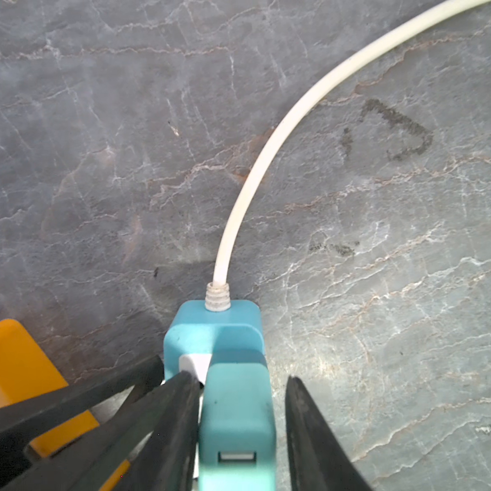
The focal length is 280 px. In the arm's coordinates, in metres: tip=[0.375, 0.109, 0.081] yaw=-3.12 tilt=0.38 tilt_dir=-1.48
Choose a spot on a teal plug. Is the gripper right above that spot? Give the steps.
Teal plug: pixel (219, 340)
Where the gripper would land: (238, 390)
Gap right in the picture ≈ -0.009 m
Gap up in the picture ≈ 0.001 m
Picture right, in the arm's axes = (cos(yaw), sin(yaw)) = (cos(-3.12), sin(-3.12)) = (-1.000, -0.022)
Picture up, in the arm's axes = (-sin(yaw), cos(yaw)) = (0.022, -1.000)
Move = gap right × picture right + gap up × picture up = -0.009 × (-1.000, -0.022) + 0.001 × (0.022, -1.000) = (0.009, -0.001) m
New position = tip + move = (0.375, 0.109) + (0.009, -0.001) = (0.384, 0.108) m
Distance to move = √(0.009² + (-0.001)²) = 0.009 m
Lined up (within 0.02 m)? 0.009 < 0.02, so yes
